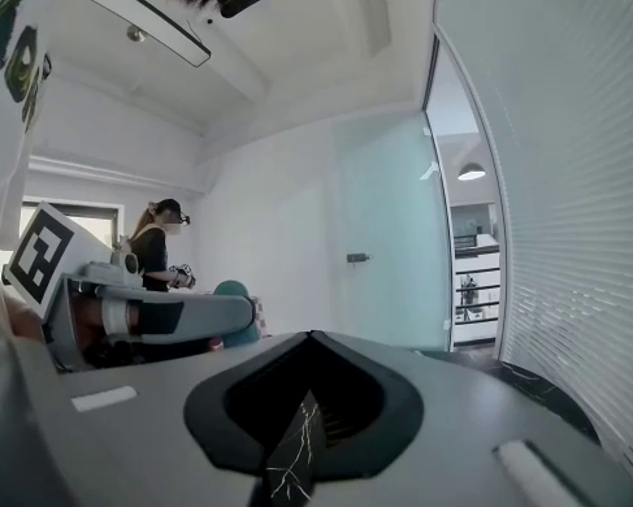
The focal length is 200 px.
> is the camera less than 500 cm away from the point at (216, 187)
yes
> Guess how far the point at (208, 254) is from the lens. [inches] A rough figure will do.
99
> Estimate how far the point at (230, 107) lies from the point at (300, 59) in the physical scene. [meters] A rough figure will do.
1.25
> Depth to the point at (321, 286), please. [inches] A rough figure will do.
77
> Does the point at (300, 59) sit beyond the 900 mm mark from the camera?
yes
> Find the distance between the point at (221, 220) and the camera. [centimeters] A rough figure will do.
239
